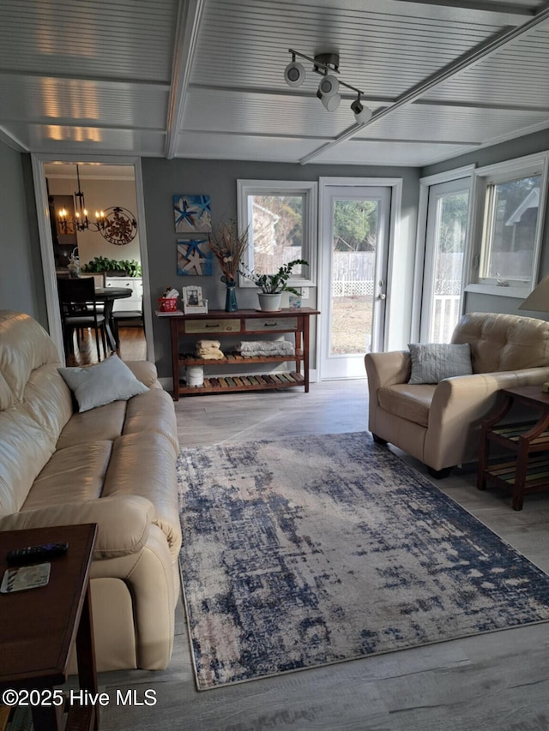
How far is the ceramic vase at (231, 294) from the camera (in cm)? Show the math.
Edge pixels: (231, 280), (231, 312)
Real size parallel to the image plane ≈ 31.3 cm
Size in pixels = 312 - 280 = 32 px
Focal length ≈ 510 px
Depth = focal length * real size / size in pixels = 510 * 31.3 / 32 = 498.8 cm
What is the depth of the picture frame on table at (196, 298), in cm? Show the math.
Edge pixels: (195, 286), (195, 314)
Real size parallel to the image plane ≈ 26.8 cm
Size in pixels = 314 - 286 = 28 px
Depth = focal length * real size / size in pixels = 510 * 26.8 / 28 = 488.1 cm
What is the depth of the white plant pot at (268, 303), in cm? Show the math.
Edge pixels: (258, 301), (281, 301)
Real size parallel to the image plane ≈ 22.1 cm
Size in pixels = 281 - 258 = 23 px
Depth = focal length * real size / size in pixels = 510 * 22.1 / 23 = 490.0 cm
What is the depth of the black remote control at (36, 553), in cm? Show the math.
Edge pixels: (6, 559), (68, 549)
Real size parallel to the image plane ≈ 15.4 cm
Size in pixels = sqrt((68 - 6)^2 + (559 - 549)^2) = 63 px
Depth = focal length * real size / size in pixels = 510 * 15.4 / 63 = 124.7 cm
